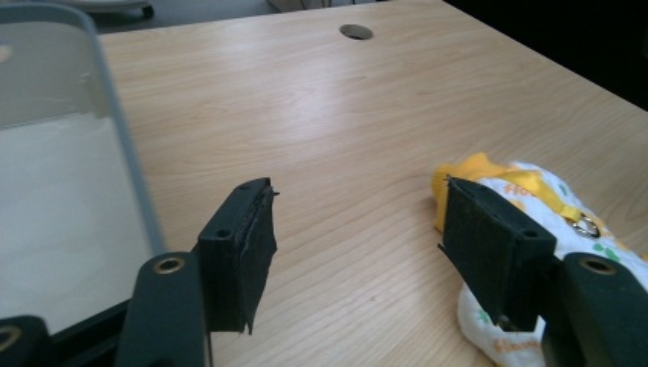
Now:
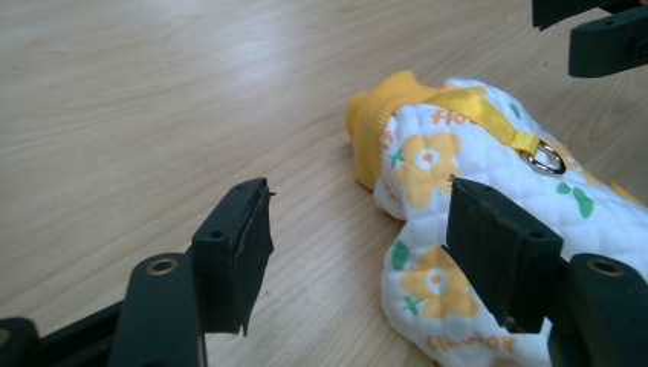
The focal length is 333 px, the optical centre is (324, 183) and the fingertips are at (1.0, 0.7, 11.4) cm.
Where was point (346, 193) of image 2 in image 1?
[426, 235]
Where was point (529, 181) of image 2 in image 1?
[573, 239]
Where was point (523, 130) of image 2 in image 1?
[569, 204]
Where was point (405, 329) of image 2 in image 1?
[476, 335]
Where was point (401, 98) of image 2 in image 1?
[480, 173]
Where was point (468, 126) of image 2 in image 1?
[529, 197]
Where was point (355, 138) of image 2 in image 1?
[440, 195]
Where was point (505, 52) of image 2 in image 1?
[553, 139]
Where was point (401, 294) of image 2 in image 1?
[476, 307]
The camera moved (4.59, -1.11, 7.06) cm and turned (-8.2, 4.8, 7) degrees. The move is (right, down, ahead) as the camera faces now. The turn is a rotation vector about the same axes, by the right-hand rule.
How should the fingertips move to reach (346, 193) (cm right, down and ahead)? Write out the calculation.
In image 1: (426, 235)
Lens distortion: small
Corrected for the turn = (426, 235) rotated by (8.2, -4.8, -7) degrees = (398, 176)
Shift in x = 398 - 346 = 52 px
Pixels from centre = 398 - 324 = 74 px
Depth = (focal length × move right - pixels from centre × move ahead) / shift = (333 × 4.59 - 74 × 7.06) / 52 = (1528.47 - 522.44) / 52 = 1006.03 / 52 = 19.3 cm
Right of the camera = (x - centre x) × depth / focal length = (346 - 324) × 19.3 / 333 = 1.3 cm
Down from the camera = (y - centre y) × depth / focal length = (193 - 183) × 19.3 / 333 = 0.6 cm
From the fingertips = (right, down, depth) - fingertips = (1.3, 0.6, 19.3) - (1.0, 0.7, 11.4) = (0.3, -0.1, 7.9) cm
Is that point where the fingertips would close? no
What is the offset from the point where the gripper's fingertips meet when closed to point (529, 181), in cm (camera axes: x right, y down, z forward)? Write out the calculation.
In image 1: (573, 239)
Lens distortion: small
Corrected for the turn = (573, 239) rotated by (8.2, -4.8, -7) degrees = (532, 162)
Shift in y = 162 - 181 = -19 px
Pixels from centre = 162 - 183 = -21 px
Depth = (focal length × move down - pixels from centre × move ahead) / shift = (333 × (-1.11) - (-21) × 7.06) / (-19) = (-369.63 - (-148.26)) / (-19) = -221.37 / (-19) = 11.7 cm
Right of the camera = (x - centre x) × depth / focal length = (529 - 324) × 11.7 / 333 = 7.2 cm
Down from the camera = (y - centre y) × depth / focal length = (181 - 183) × 11.7 / 333 = -0.1 cm
From the fingertips = (right, down, depth) - fingertips = (7.2, -0.1, 11.7) - (1.0, 0.7, 11.4) = (6.2, -0.8, 0.3) cm
Is that point where the fingertips would close? no
